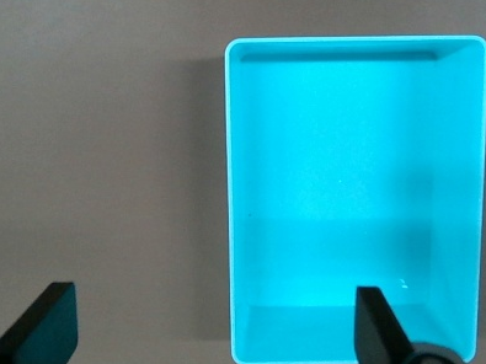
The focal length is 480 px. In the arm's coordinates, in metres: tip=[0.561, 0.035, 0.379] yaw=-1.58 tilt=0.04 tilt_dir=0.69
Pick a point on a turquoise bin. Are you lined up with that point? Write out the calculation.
Turquoise bin: at (356, 133)
Going straight down, the gripper lands at: (247, 146)
Offset right in the image ≈ 0.123 m
Offset up in the image ≈ 0.013 m
Image right, in the arm's axes = (cos(yaw), sin(yaw)) = (cos(-1.58), sin(-1.58)) = (-0.009, -1.000)
Image up, in the arm's axes = (-sin(yaw), cos(yaw)) = (1.000, -0.009)
Move = offset right × image right + offset up × image up = 0.123 × (-0.009, -1.000) + 0.013 × (1.000, -0.009) = (0.012, -0.123) m
Goal = tip + move = (0.561, 0.035) + (0.012, -0.123) = (0.573, -0.088) m
Length of the move = √(0.012² + (-0.123)²) = 0.124 m
Lined up (within 0.02 m)? 0.124 ≥ 0.02, so no
